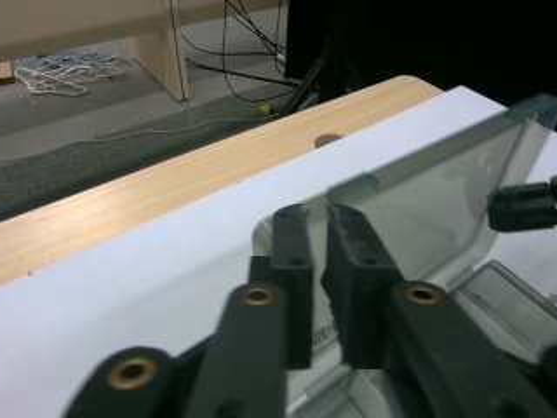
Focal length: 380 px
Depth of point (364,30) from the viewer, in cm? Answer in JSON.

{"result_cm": 133.9}

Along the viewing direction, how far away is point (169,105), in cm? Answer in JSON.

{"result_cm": 174.4}

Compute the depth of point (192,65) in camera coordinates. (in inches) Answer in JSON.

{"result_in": 80.0}

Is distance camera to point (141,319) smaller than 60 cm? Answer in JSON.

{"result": true}

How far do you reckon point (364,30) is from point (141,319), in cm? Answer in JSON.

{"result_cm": 134.2}

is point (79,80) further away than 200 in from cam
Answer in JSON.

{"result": false}

